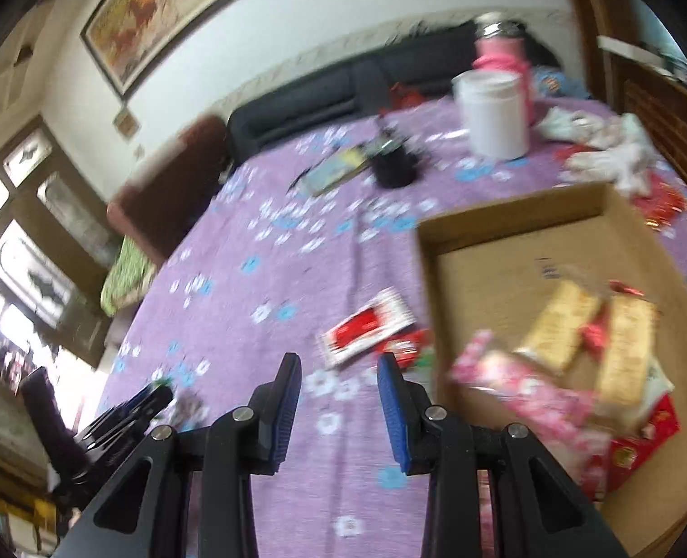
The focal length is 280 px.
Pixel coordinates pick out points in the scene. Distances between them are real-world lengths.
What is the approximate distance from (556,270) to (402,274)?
0.444 ft

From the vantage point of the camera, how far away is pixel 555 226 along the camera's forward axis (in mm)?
195

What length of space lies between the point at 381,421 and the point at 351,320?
0.270ft

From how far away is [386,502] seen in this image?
13.3cm

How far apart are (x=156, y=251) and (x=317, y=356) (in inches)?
52.69

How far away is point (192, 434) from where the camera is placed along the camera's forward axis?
6.6 cm

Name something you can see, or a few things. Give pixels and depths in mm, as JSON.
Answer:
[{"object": "red-and-white flat packet", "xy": [365, 326], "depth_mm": 212}]

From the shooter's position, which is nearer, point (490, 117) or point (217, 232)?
point (490, 117)

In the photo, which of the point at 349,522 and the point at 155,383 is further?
the point at 155,383

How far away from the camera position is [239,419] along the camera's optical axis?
7.2cm

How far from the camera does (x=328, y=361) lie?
0.218m

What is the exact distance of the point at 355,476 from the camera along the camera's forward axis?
151mm

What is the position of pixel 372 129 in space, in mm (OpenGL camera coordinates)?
(56, 280, -465)

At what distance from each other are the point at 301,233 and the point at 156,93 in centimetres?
216.4

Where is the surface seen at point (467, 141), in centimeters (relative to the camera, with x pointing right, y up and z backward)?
(17.8, 19.8, -33.4)

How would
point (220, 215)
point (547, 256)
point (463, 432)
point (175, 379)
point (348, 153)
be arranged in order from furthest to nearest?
1. point (220, 215)
2. point (348, 153)
3. point (175, 379)
4. point (547, 256)
5. point (463, 432)

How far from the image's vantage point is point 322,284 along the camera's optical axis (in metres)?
0.273

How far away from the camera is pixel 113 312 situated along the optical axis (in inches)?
73.51
